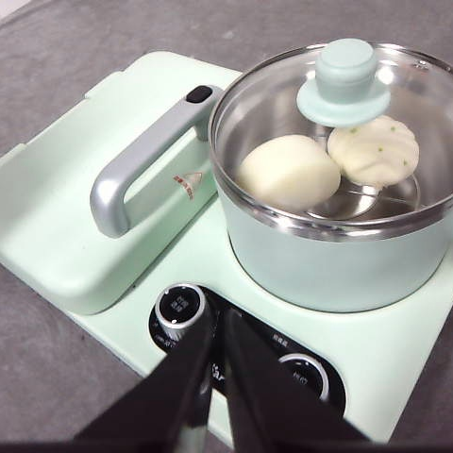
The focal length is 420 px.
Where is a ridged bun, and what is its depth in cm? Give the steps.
Location: (374, 150)
Edges: (338, 164), (416, 143)
Size in the image = √((416 − 338)² + (164 − 143)²) = 81 px
Actual size ≈ 4.9 cm
Depth = focal length × actual size ÷ size in the image = 420 × 4.9 ÷ 81 = 25.4 cm
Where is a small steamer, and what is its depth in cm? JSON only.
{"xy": [351, 256], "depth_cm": 21.9}
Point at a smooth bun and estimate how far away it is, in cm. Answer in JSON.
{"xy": [289, 173], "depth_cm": 25.8}
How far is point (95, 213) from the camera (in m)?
0.284
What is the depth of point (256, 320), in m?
0.274
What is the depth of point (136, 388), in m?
0.082
